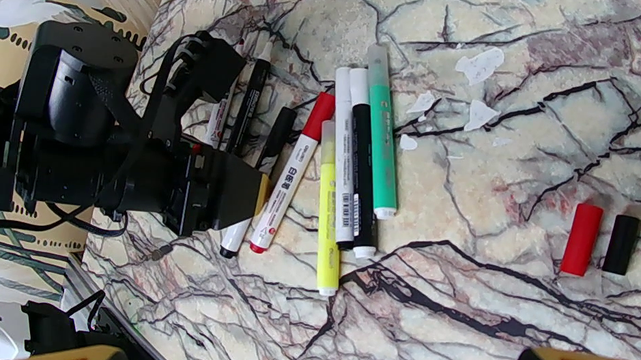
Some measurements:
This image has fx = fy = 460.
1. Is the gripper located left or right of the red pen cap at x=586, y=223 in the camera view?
Left.
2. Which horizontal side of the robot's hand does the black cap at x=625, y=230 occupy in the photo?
Right.
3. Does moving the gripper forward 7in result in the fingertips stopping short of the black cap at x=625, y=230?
No.
